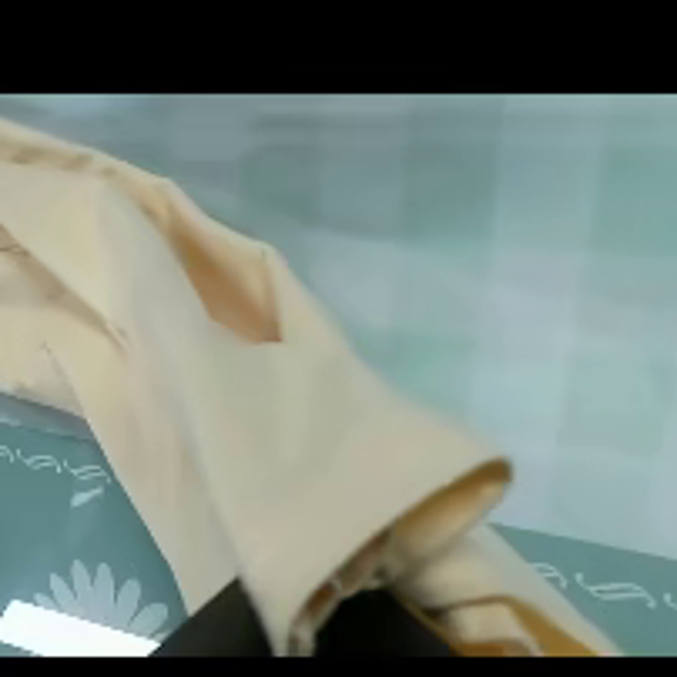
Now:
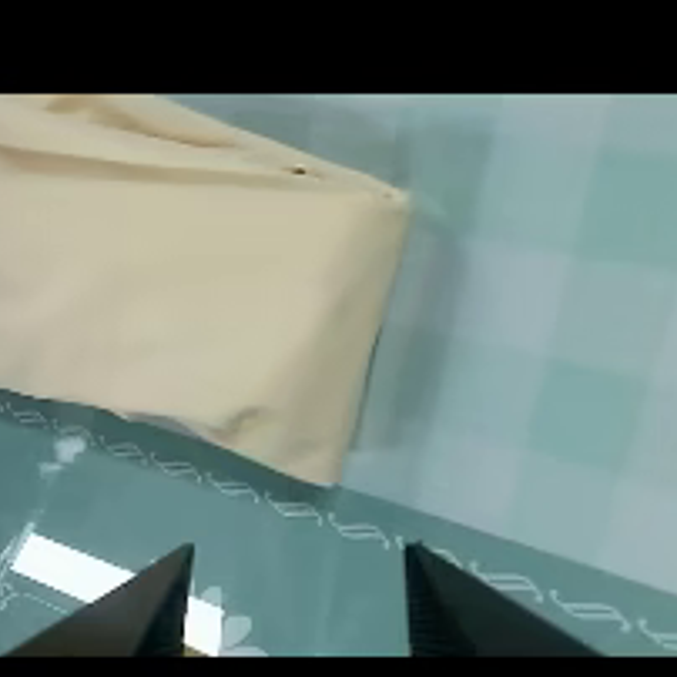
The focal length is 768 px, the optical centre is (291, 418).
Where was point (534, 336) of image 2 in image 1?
[381, 311]
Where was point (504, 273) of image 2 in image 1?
[350, 259]
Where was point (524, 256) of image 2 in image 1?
[364, 242]
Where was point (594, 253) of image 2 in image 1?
[420, 233]
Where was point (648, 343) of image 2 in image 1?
[472, 306]
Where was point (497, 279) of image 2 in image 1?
[345, 265]
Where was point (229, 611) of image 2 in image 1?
[151, 599]
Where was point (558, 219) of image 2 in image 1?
[387, 208]
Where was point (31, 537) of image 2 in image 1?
out of view
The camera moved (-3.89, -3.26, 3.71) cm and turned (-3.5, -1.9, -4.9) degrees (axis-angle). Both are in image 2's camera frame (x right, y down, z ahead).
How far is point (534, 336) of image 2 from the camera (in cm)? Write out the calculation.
Same point in image 1: (381, 311)
Lens distortion: small
With the camera's turn undone = (381, 311) rotated by (3.5, 1.9, 4.9) degrees = (419, 271)
Disparity in x = 419 − 534 = -115 px
Pixels from centre = 419 − 291 = 128 px
Depth = (focal length × move right − pixels from centre × move ahead) ÷ disparity = (768 × (-3.89) − 128 × 3.71) ÷ (-115) = (-2987.52 − 474.88) ÷ (-115) = -3462.4 ÷ (-115) = 30.1 cm
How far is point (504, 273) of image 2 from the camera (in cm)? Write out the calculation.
Same point in image 1: (350, 259)
Lens distortion: small
With the camera's turn undone = (350, 259) rotated by (3.5, 1.9, 4.9) degrees = (392, 216)
Disparity in x = 392 − 504 = -112 px
Pixels from centre = 392 − 291 = 101 px
Depth = (focal length × move right − pixels from centre × move ahead) ÷ disparity = (768 × (-3.89) − 101 × 3.71) ÷ (-112) = (-2987.52 − 374.71) ÷ (-112) = -3362.23 ÷ (-112) = 30.0 cm
